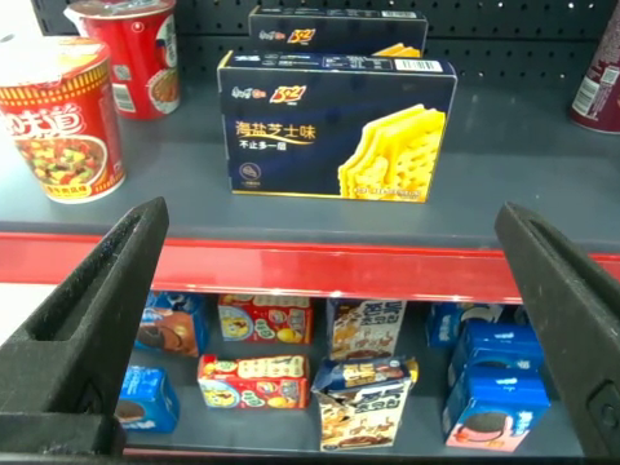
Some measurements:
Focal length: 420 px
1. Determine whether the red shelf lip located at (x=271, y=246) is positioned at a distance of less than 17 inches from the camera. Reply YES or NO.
YES.
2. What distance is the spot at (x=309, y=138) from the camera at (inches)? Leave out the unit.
11.2
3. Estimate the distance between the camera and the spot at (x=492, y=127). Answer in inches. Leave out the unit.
16.1
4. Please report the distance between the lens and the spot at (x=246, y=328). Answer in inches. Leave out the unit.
25.1
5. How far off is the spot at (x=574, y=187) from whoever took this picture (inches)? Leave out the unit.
13.4
